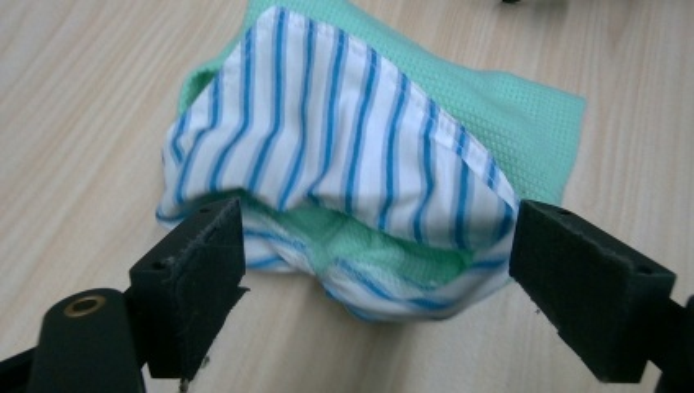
[INFO] camera-to-striped cloth @ (344,140) distance (centimetres): 12.9
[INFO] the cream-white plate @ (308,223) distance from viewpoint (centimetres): not found
